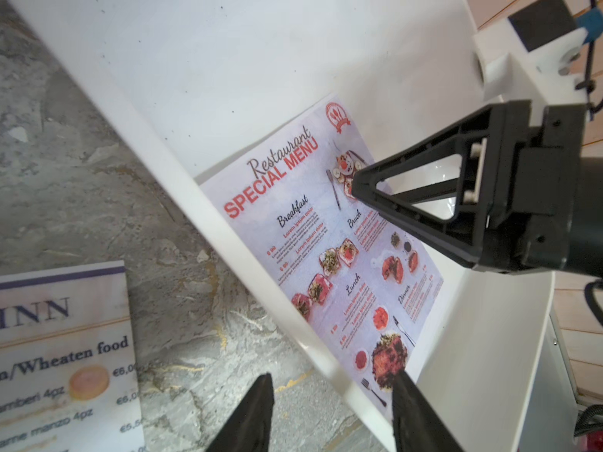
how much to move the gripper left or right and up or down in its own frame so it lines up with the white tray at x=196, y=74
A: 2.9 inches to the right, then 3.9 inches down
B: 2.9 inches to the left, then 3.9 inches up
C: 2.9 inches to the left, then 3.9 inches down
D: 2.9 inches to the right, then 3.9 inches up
B
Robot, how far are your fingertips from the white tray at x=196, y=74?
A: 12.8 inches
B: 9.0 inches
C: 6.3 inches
C
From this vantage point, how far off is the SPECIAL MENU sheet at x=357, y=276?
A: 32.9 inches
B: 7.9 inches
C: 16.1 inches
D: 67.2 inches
B
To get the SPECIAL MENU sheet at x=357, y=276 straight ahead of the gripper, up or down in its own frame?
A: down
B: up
A
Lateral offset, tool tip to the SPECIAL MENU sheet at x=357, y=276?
0.8 inches to the right
